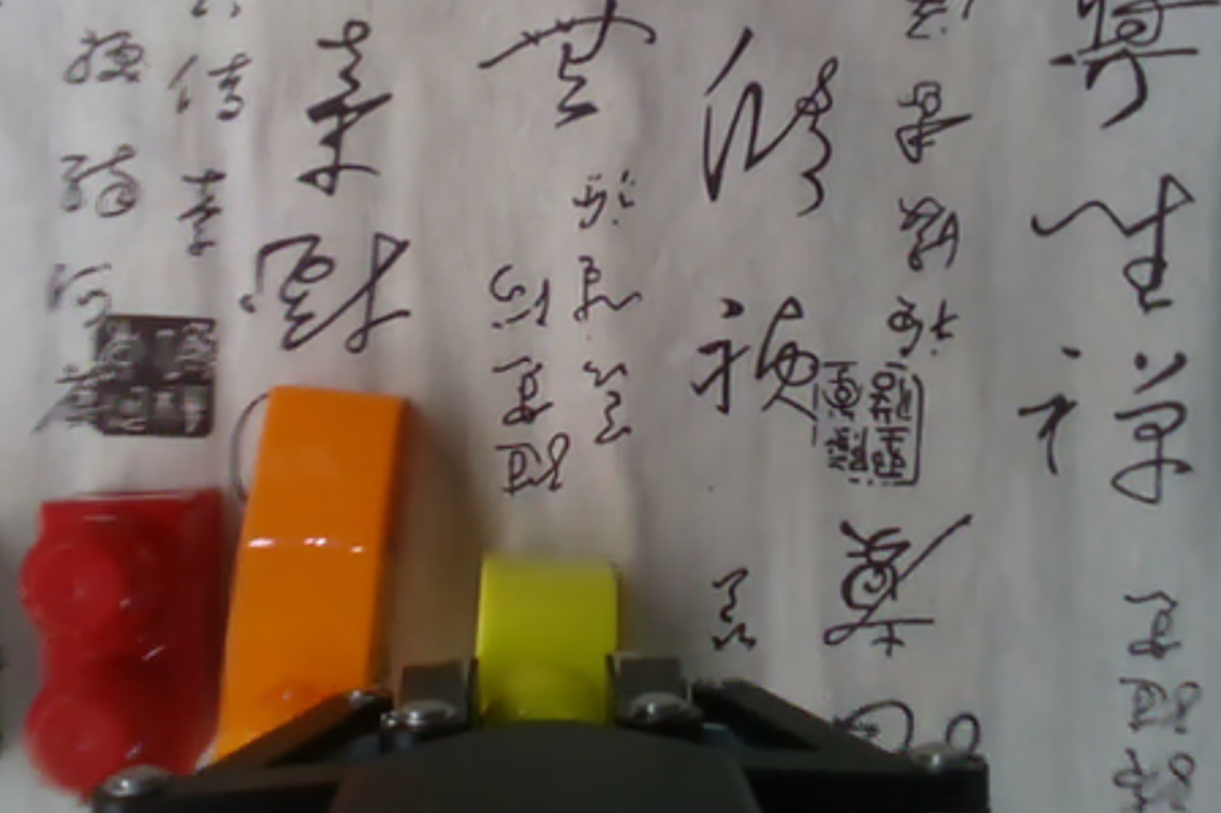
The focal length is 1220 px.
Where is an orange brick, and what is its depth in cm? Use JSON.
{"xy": [311, 558], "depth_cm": 27.8}
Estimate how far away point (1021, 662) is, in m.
0.319
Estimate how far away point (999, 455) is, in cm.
31.9
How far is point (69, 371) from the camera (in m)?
0.309
